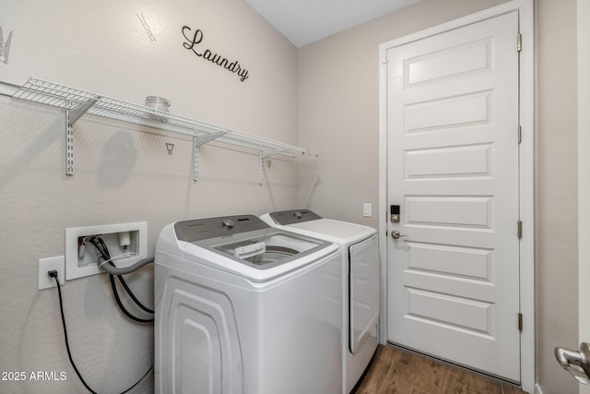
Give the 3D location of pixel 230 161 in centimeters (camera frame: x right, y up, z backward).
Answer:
(-47, 25, -175)

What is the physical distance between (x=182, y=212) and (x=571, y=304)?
7.37ft

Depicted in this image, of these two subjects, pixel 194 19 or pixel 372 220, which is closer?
pixel 194 19

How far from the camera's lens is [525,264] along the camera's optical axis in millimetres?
1521

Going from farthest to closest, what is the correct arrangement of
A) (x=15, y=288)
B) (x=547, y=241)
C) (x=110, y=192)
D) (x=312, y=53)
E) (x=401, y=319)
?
(x=312, y=53) > (x=401, y=319) > (x=547, y=241) > (x=110, y=192) > (x=15, y=288)

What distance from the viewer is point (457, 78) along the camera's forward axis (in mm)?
1727

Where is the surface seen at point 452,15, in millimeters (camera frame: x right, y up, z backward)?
(1138, 1315, -1745)

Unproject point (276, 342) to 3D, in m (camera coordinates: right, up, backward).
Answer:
(-0.07, -0.52, -0.85)

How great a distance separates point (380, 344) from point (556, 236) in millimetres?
1416

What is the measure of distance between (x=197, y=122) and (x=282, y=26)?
59.1 inches

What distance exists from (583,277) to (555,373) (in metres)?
1.45

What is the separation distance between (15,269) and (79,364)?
492 mm

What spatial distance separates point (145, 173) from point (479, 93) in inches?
86.0

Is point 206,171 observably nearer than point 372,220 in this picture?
Yes

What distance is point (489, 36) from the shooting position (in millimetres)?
1630

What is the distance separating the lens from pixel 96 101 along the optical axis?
3.02 feet

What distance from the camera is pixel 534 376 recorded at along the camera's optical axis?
1.49 meters

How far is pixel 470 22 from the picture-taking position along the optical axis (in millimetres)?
1683

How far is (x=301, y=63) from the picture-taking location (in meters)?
2.48

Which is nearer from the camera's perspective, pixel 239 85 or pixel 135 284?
pixel 135 284

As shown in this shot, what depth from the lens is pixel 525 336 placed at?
5.00 feet

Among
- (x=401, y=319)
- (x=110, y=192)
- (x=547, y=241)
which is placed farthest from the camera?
(x=401, y=319)

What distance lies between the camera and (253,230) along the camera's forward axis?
1521 millimetres
